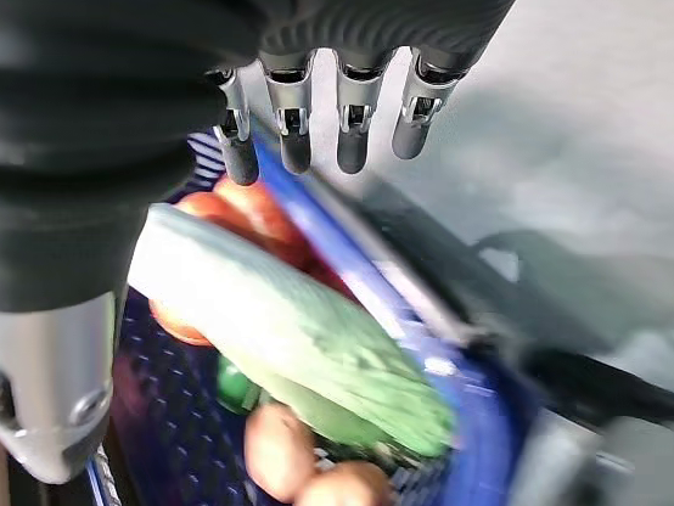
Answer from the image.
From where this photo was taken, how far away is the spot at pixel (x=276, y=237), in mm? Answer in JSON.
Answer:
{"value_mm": 388}
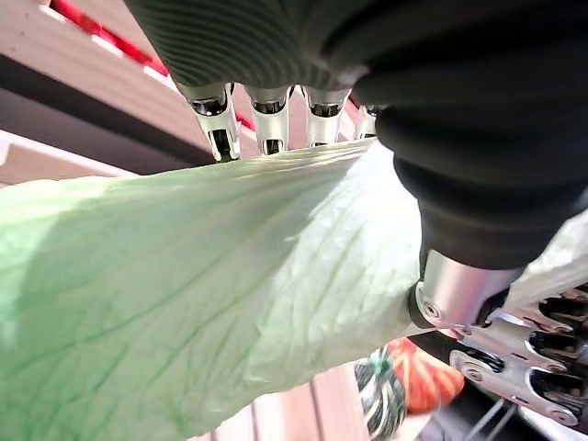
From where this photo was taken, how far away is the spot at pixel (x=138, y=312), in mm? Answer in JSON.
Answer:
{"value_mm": 101}
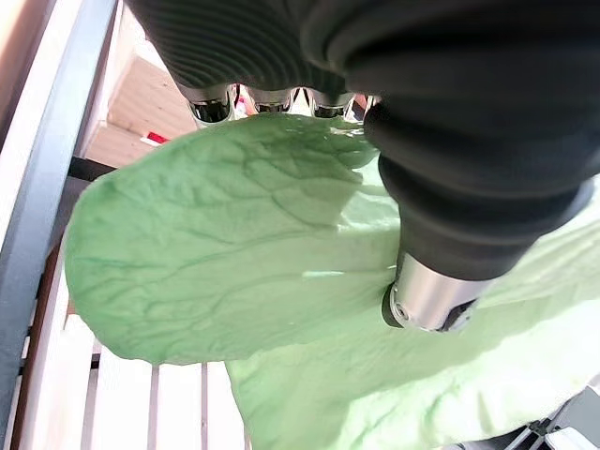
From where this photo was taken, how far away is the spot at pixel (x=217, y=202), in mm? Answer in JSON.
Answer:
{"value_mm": 95}
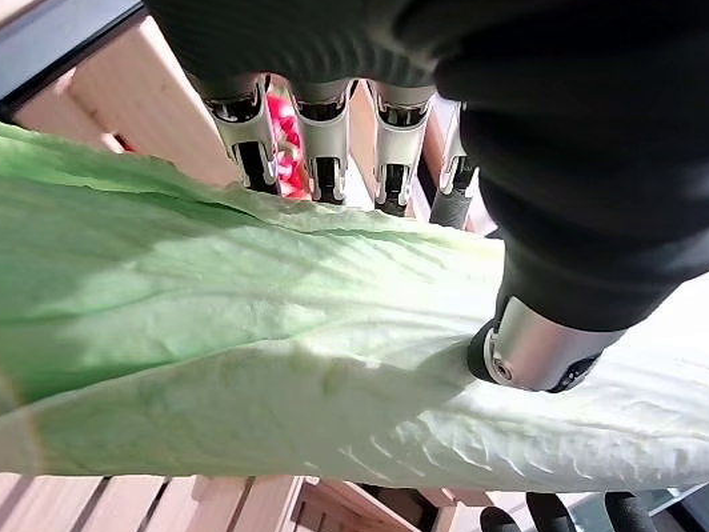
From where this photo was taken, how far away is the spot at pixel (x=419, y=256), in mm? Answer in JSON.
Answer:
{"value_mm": 128}
